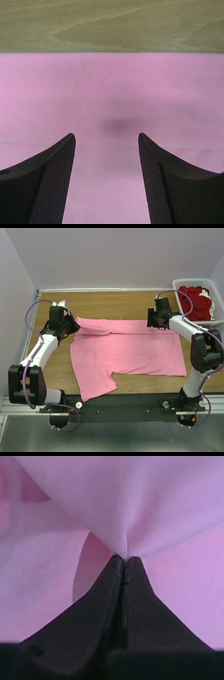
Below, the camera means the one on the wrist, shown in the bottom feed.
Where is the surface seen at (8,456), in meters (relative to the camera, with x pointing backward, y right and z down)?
(-0.244, -0.056, -0.061)

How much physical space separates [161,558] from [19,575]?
0.304ft

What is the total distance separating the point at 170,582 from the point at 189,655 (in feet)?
0.890

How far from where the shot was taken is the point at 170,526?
225 millimetres

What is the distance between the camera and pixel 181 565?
305mm

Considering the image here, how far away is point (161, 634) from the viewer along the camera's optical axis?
0.085 meters

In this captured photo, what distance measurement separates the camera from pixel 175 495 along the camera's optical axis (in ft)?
0.748

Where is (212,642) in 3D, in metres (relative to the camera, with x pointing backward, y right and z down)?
(-0.325, 0.072, 0.052)

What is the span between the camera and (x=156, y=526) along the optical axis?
220mm

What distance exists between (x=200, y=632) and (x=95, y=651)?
254 millimetres

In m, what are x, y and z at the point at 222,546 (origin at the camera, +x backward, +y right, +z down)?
(-0.315, 0.078, -0.015)

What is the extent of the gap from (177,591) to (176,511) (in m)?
0.092

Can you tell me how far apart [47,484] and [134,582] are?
4.93 inches

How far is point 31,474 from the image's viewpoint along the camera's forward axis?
23.1 centimetres

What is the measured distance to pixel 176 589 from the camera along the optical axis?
30.6cm

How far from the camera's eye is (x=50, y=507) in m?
0.257

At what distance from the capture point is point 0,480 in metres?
0.250
